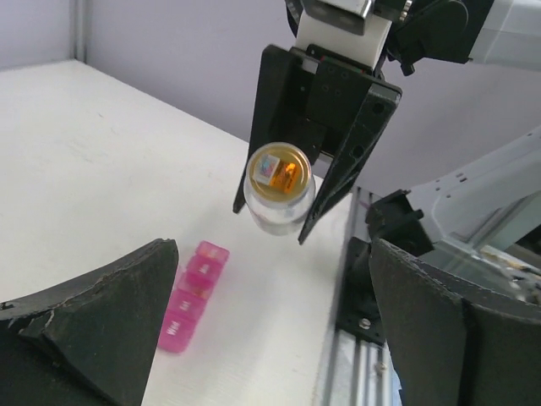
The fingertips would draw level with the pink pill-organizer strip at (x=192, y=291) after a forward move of 8 centimeters.
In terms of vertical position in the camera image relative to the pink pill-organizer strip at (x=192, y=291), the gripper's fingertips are further up.
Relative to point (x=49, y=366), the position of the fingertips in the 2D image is higher.
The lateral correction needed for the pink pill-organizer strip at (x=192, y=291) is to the left.
